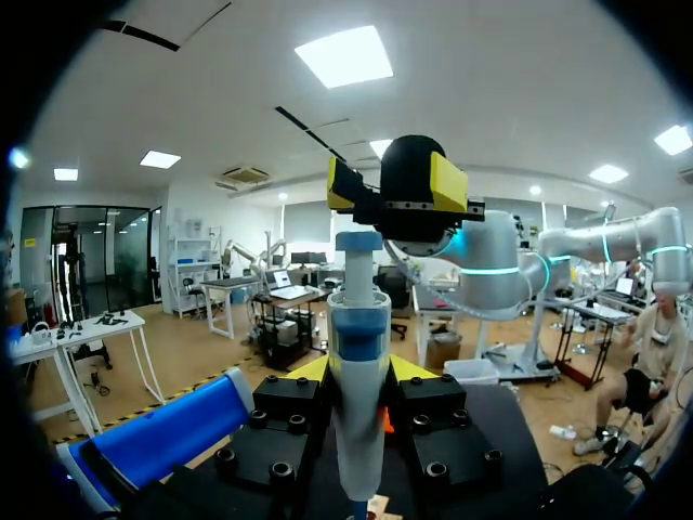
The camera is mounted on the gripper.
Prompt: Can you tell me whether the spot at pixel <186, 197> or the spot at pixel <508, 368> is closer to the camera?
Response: The spot at pixel <508, 368>

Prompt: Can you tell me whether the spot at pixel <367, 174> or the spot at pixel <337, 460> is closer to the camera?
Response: The spot at pixel <337, 460>

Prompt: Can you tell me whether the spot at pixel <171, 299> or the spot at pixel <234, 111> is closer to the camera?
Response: The spot at pixel <234, 111>

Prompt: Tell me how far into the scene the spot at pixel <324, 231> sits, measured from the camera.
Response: 5.78 m

